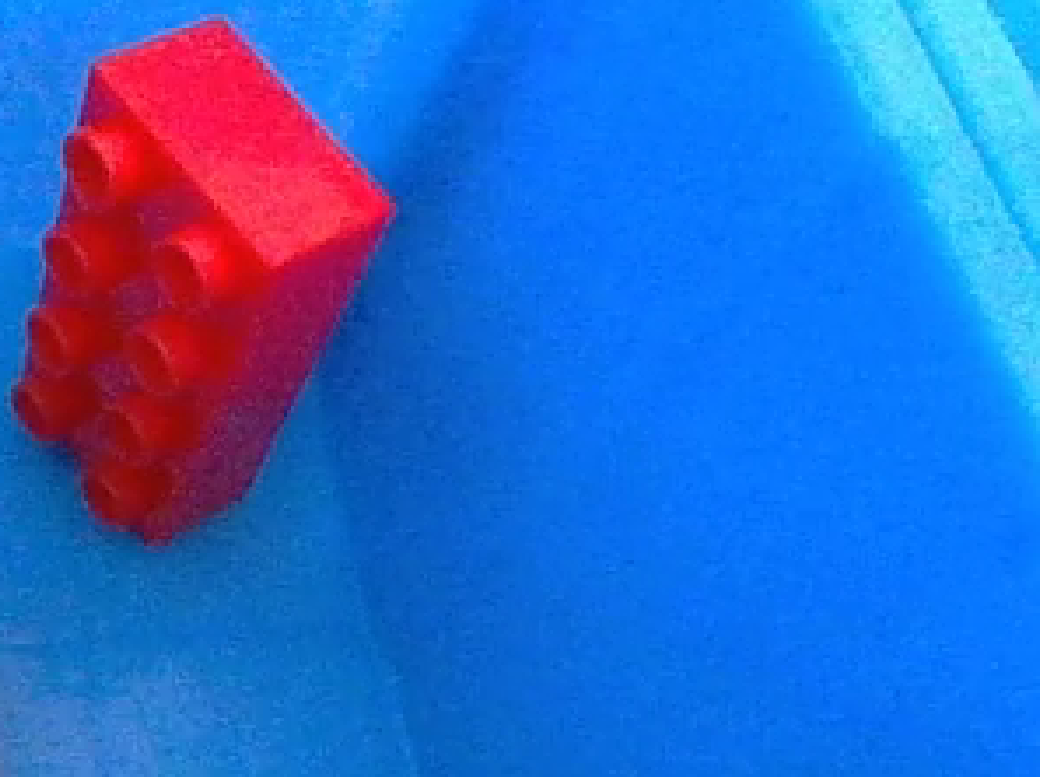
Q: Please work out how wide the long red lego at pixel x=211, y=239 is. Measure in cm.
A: 3.4 cm
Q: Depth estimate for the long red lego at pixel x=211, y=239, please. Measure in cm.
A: 14.5 cm
